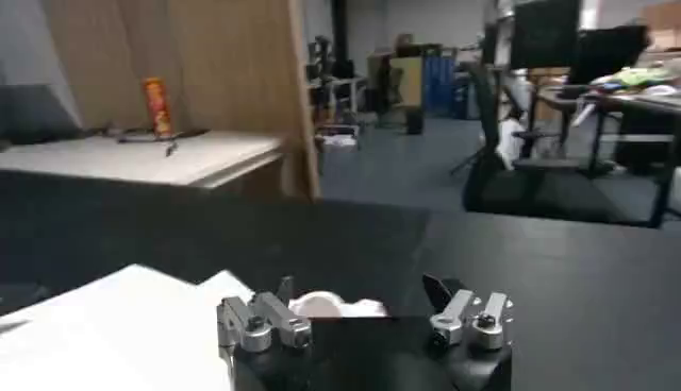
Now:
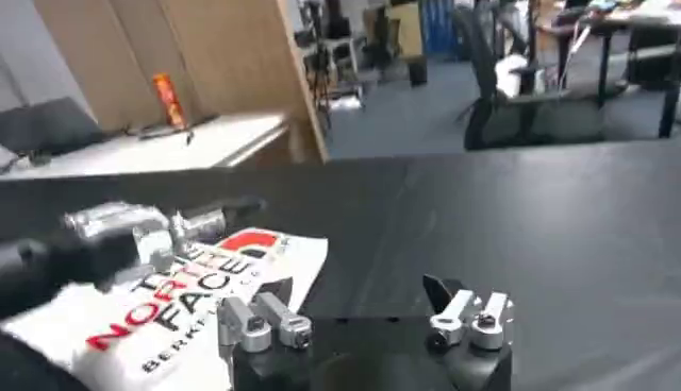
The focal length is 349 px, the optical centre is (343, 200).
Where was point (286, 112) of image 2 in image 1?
[282, 138]
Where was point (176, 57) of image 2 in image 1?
[174, 64]
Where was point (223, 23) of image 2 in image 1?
[232, 37]
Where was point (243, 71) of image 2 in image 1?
[243, 89]
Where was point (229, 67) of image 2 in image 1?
[229, 82]
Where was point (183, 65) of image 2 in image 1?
[181, 73]
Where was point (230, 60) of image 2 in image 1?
[232, 75]
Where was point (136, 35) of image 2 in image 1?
[137, 35]
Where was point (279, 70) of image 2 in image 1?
[282, 94]
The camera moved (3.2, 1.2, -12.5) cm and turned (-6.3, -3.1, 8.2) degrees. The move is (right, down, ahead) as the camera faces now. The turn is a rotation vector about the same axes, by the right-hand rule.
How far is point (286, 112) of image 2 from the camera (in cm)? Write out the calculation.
Match in image 1: (282, 138)
Lens distortion: small
With the camera's turn undone = (282, 138) rotated by (6.3, 3.1, -8.2) degrees = (289, 107)
Shift in y = 107 - 112 = -5 px, too small to triangulate
Estimated depth ≈ 149.3 cm
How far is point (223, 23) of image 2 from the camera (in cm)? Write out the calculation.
Match in image 1: (232, 37)
Lens distortion: small
With the camera's turn undone = (232, 37) rotated by (6.3, 3.1, -8.2) degrees = (221, 9)
Shift in y = 9 - 23 = -14 px
Pixels from centre = 9 - 200 = -191 px
Depth = (focal length × move down - pixels from centre × move ahead) / shift = (349 × 1.2 - (-191) × (-12.5)) / (-14) = (418.8 - 2387.5) / (-14) = -1968.7 / (-14) = 140.6 cm
